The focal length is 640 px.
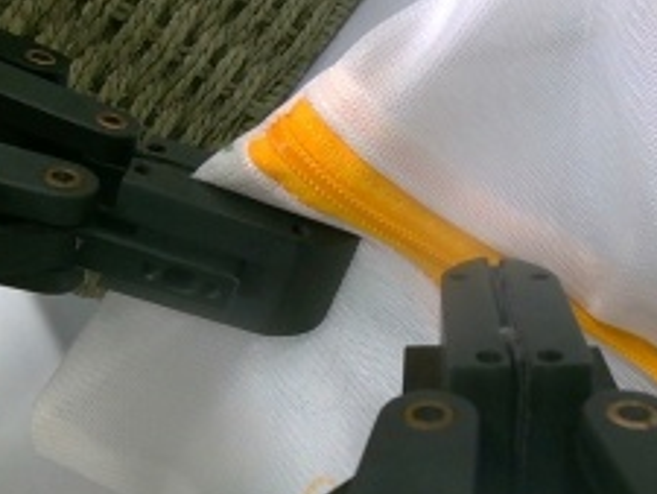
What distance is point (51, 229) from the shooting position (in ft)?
0.357

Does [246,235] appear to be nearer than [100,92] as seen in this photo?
Yes

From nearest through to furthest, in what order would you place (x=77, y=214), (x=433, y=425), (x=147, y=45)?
1. (x=433, y=425)
2. (x=77, y=214)
3. (x=147, y=45)

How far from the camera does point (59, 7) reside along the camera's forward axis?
0.200m

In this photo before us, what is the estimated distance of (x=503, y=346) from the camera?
0.258ft

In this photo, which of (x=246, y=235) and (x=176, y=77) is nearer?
(x=246, y=235)

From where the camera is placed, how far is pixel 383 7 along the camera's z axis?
0.232 metres

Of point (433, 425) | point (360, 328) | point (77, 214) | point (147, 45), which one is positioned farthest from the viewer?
point (147, 45)

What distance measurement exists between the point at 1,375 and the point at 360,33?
20.3 cm

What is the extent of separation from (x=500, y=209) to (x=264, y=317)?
53 mm

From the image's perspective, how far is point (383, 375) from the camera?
0.410ft

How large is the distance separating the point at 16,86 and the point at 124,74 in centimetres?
9.8

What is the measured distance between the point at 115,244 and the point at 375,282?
4.6 cm

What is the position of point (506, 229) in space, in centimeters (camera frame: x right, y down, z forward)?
(3.5, -0.4, 12.3)

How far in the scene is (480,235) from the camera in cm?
12.1

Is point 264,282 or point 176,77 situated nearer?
point 264,282

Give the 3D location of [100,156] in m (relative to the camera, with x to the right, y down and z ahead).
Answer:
(-0.040, -0.016, 0.124)

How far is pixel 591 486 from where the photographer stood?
64mm

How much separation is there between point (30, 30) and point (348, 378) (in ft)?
0.468

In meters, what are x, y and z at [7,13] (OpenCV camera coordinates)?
(-0.087, -0.064, 0.196)

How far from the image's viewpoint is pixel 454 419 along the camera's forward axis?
68 millimetres

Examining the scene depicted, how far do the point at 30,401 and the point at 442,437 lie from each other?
243 millimetres

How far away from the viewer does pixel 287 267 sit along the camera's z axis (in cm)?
12.8
